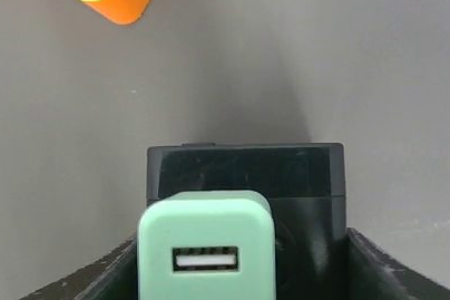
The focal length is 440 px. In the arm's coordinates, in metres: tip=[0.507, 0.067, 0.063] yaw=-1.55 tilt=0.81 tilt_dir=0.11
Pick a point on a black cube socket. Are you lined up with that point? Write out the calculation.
Black cube socket: at (299, 178)
Going straight down, the gripper lands at: (249, 236)
Gap right in the image ≈ 0.016 m
Gap up in the image ≈ 0.022 m
Image right, in the arm's axes = (cos(yaw), sin(yaw)) = (cos(-1.55), sin(-1.55)) = (0.021, -1.000)
Image up, in the arm's axes = (-sin(yaw), cos(yaw)) = (1.000, 0.021)
Move = gap right × image right + gap up × image up = 0.016 × (0.021, -1.000) + 0.022 × (1.000, 0.021) = (0.022, -0.016) m
Goal = tip + move = (0.507, 0.067) + (0.022, -0.016) = (0.529, 0.051) m
Distance to move = √(0.022² + (-0.016)²) = 0.027 m
Lined up (within 0.02 m)? 0.027 ≥ 0.02, so no
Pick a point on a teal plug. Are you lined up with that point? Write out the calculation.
Teal plug: at (207, 243)
Going straight down, the gripper lands at: (249, 236)
Gap right in the image ≈ -0.003 m
Gap up in the image ≈ 0.010 m
Image right, in the arm's axes = (cos(yaw), sin(yaw)) = (cos(-1.55), sin(-1.55)) = (0.021, -1.000)
Image up, in the arm's axes = (-sin(yaw), cos(yaw)) = (1.000, 0.021)
Move = gap right × image right + gap up × image up = -0.003 × (0.021, -1.000) + 0.010 × (1.000, 0.021) = (0.010, 0.003) m
Goal = tip + move = (0.507, 0.067) + (0.010, 0.003) = (0.517, 0.070) m
Distance to move = √(0.010² + 0.003²) = 0.010 m
Lined up (within 0.02 m)? 0.010 < 0.02, so yes
